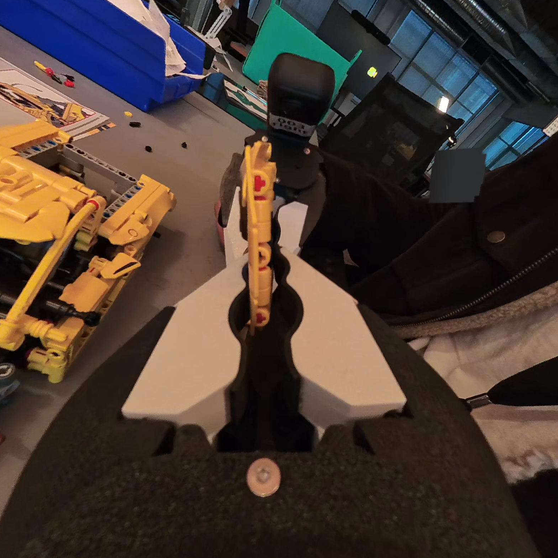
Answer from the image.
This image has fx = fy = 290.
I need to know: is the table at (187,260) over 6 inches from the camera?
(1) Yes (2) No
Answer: (1) Yes
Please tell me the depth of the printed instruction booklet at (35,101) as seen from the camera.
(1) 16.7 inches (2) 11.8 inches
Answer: (2) 11.8 inches
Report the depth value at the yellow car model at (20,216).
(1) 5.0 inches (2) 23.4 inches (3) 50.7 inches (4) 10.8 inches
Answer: (1) 5.0 inches
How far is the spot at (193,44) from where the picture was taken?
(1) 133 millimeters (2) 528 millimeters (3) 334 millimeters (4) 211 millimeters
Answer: (2) 528 millimeters
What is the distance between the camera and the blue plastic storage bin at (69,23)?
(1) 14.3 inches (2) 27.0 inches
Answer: (1) 14.3 inches
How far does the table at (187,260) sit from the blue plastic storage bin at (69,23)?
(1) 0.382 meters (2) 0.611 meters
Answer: (1) 0.382 meters
